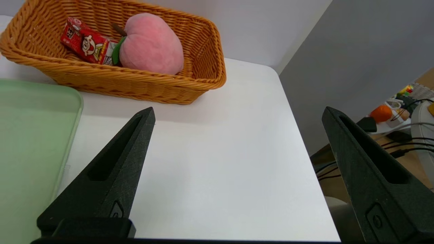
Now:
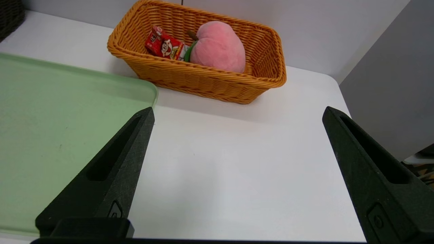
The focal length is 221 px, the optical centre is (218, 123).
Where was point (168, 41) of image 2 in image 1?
[89, 37]
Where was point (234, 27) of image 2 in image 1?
[169, 20]
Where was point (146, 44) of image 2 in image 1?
[62, 40]
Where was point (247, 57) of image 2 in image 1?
[186, 52]
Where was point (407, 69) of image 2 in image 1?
[335, 59]
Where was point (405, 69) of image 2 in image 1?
[334, 59]
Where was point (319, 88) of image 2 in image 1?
[261, 81]
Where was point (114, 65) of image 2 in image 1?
[18, 68]
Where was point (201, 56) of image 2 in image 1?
[131, 56]
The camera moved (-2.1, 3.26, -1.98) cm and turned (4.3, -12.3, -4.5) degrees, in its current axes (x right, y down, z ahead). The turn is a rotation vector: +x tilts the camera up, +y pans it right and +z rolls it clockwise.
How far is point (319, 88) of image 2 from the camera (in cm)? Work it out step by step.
Match in image 1: (261, 81)
Lens distortion: small
Without the rotation = (261, 81) rotated by (-4.3, 12.3, 4.5) degrees = (315, 101)
Disparity in y = 101 - 88 = 13 px
Pixels from centre = 101 - 123 = -22 px
Depth = (focal length × move down - pixels from centre × move ahead) / disparity = (221 × 3.26 - (-22) × (-1.98)) / 13 = (720.46 - 43.56) / 13 = 676.9 / 13 = 52.1 cm
